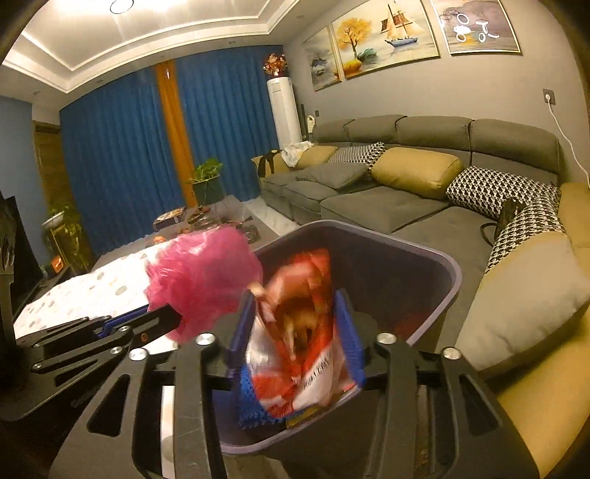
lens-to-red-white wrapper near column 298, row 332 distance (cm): 11.9
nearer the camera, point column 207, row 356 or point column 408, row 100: point column 207, row 356
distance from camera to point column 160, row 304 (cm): 12.3
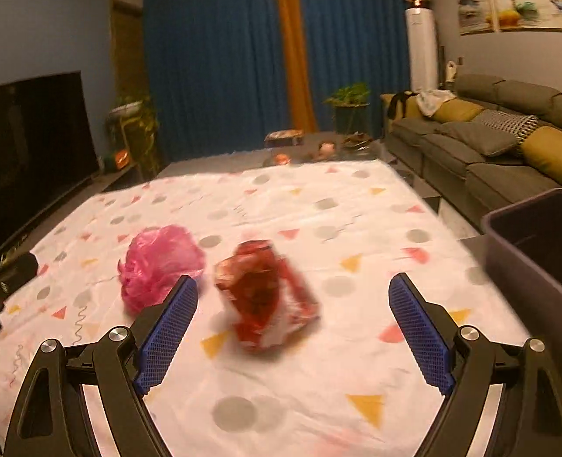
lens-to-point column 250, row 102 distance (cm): 287.6
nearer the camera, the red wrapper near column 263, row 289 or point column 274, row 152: red wrapper near column 263, row 289
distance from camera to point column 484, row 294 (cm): 21.0
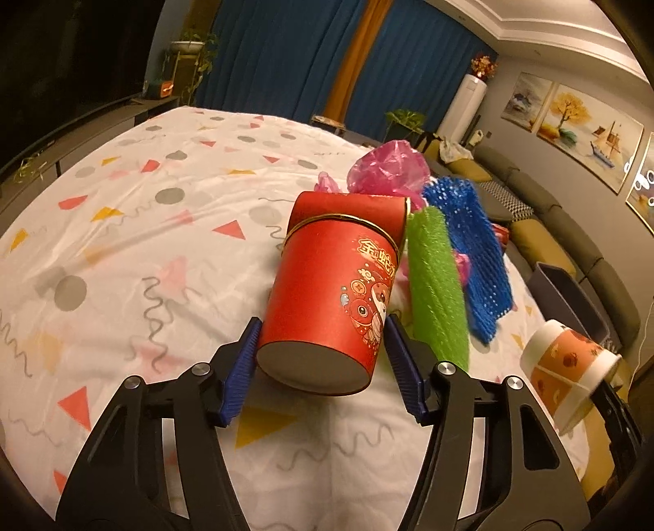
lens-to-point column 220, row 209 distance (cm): 21.6
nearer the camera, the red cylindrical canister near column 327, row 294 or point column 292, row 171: red cylindrical canister near column 327, row 294
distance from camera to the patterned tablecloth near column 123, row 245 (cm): 14.6
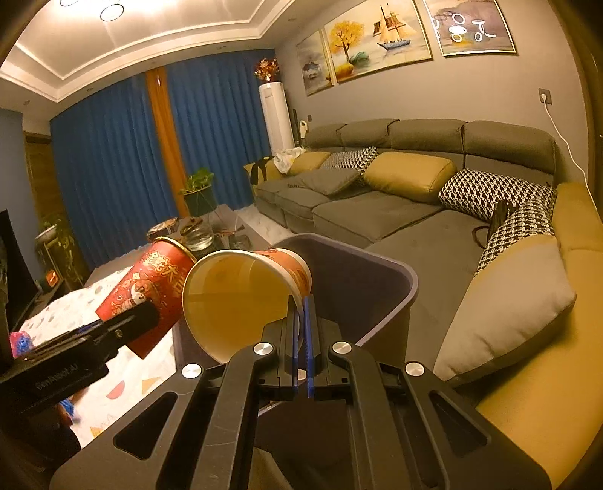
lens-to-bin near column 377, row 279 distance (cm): 23.7
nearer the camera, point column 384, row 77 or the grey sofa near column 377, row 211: grey sofa near column 377, row 211
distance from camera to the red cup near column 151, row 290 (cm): 13.4
